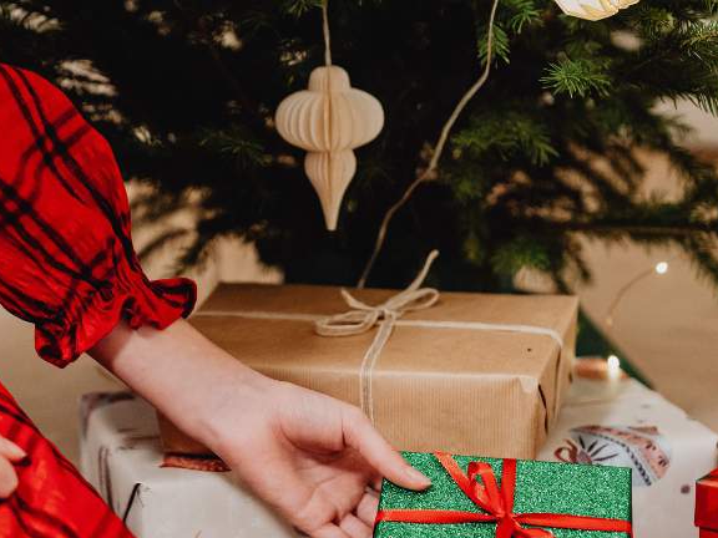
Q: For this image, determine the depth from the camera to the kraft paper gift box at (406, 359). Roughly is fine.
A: Roughly 1.8 m
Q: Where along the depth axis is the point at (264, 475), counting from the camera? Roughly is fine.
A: Roughly 1.7 m
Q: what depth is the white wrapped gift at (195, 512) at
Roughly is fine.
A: Roughly 1.7 m
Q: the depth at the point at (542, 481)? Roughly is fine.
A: Roughly 1.7 m
